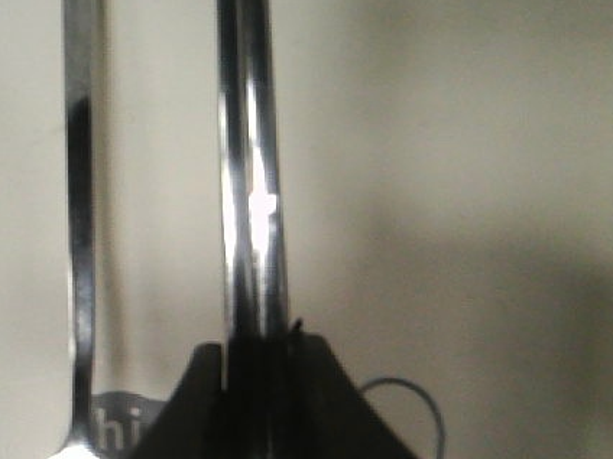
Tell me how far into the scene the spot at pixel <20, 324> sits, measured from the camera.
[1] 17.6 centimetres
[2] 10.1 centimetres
1
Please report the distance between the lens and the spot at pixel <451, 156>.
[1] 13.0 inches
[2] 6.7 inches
2
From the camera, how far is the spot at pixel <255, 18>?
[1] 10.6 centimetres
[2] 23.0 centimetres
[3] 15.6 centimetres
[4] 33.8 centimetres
1
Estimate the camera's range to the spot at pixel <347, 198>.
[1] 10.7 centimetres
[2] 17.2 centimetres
2
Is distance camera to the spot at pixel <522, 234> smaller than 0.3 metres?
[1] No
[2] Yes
2
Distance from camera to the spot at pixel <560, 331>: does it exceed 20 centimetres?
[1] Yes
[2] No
2
